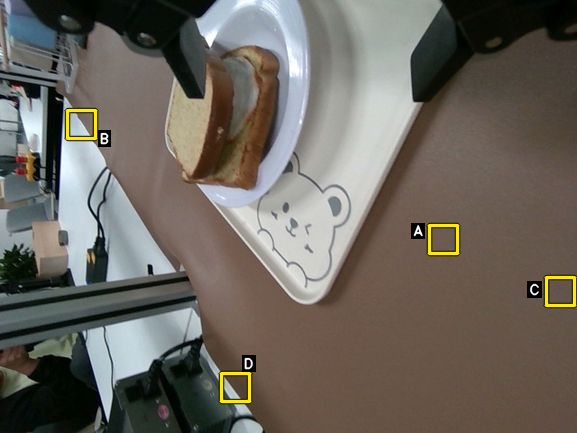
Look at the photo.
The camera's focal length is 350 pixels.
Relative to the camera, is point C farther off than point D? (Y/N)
N
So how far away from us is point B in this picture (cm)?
105.6 centimeters
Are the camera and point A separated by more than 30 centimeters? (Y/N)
N
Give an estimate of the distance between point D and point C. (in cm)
34.9 centimeters
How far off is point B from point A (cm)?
113.8 centimeters
